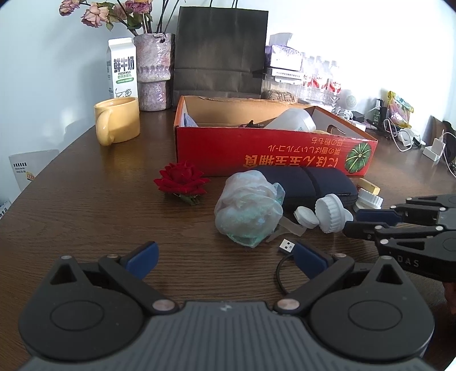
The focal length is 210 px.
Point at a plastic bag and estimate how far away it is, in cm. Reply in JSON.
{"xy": [249, 210], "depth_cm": 17.4}
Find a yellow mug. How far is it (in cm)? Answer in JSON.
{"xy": [117, 115], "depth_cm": 33.9}
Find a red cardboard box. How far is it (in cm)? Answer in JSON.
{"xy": [221, 148], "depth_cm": 26.0}
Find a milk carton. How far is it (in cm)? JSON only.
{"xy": [121, 56], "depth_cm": 42.4}
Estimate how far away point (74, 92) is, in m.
0.586
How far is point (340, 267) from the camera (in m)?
0.080
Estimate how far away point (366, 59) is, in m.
0.595
